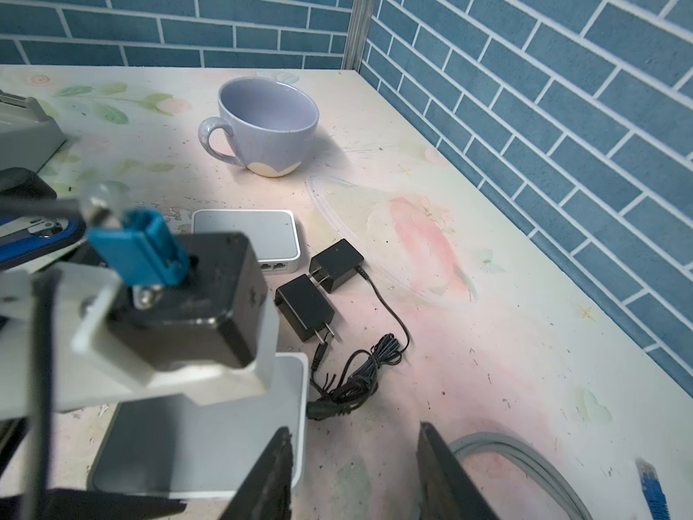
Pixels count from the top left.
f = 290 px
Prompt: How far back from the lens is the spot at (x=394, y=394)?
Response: 0.269 meters

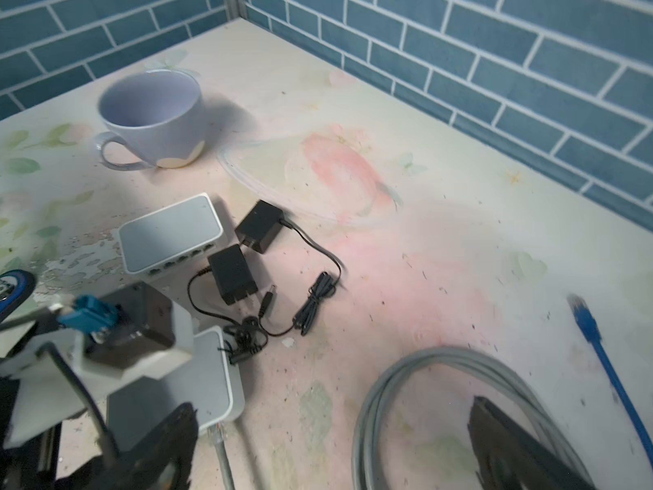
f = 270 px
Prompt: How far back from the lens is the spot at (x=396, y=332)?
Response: 0.280 meters

